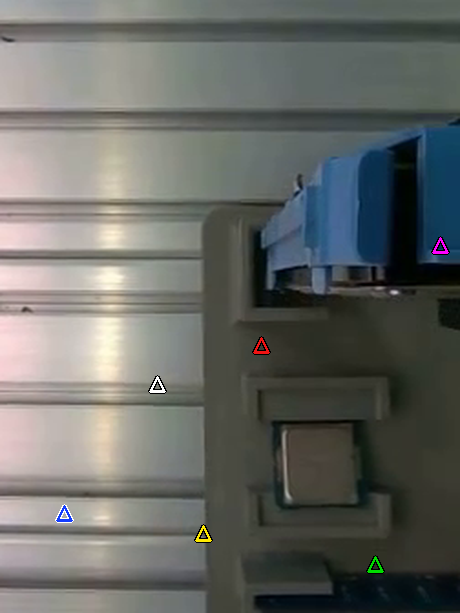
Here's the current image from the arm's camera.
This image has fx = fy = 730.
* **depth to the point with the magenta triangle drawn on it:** 111 millimetres
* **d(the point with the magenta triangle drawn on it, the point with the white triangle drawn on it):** 218 millimetres
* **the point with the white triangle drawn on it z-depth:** 315 millimetres
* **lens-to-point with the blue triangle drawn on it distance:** 314 millimetres
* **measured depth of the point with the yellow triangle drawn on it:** 315 millimetres
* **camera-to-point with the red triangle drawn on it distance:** 306 millimetres
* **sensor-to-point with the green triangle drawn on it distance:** 310 millimetres
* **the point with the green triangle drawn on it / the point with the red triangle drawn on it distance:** 103 millimetres
